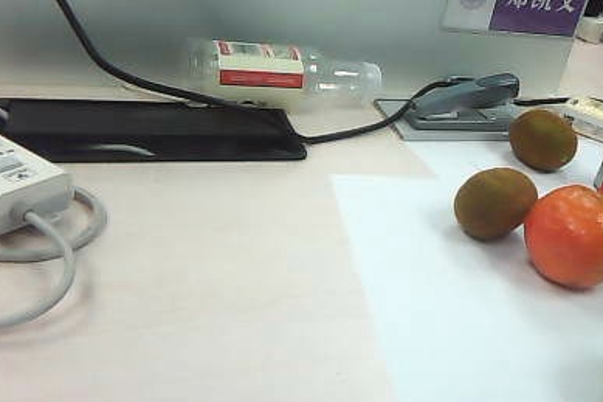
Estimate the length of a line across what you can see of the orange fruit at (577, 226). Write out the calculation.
Real size ≈ 7.6 cm
Edges: (577, 185), (577, 287)
Size in pixels = 287 − 185 = 102 px
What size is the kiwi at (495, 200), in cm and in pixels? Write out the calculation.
Real size ≈ 6.5 cm
Edges: (465, 231), (522, 174)
Size in pixels = √((522 − 465)² + (231 − 174)²) = 81 px
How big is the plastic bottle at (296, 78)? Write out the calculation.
Real size ≈ 20.0 cm
Edges: (190, 60), (378, 92)
Size in pixels = √((378 − 190)² + (92 − 60)²) = 191 px
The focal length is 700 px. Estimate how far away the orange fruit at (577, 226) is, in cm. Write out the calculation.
Distance = focal length × real size / size in pixels = 700 × 7.6 / 102 = 52.2 cm
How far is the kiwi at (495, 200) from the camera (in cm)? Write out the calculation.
Distance = focal length × real size / size in pixels = 700 × 6.5 / 81 = 56.2 cm
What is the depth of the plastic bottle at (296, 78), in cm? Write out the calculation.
Distance = focal length × real size / size in pixels = 700 × 20.0 / 191 = 73.3 cm
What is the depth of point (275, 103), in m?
0.70
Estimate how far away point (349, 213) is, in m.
0.58
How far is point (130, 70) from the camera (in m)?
0.70
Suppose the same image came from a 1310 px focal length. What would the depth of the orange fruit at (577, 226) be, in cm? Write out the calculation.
Distance = focal length × real size / size in pixels = 1310 × 7.6 / 102 = 97.6 cm
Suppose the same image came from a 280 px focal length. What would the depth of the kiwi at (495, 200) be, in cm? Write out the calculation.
Distance = focal length × real size / size in pixels = 280 × 6.5 / 81 = 22.5 cm
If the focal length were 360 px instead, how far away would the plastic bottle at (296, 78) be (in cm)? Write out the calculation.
Distance = focal length × real size / size in pixels = 360 × 20.0 / 191 = 37.7 cm
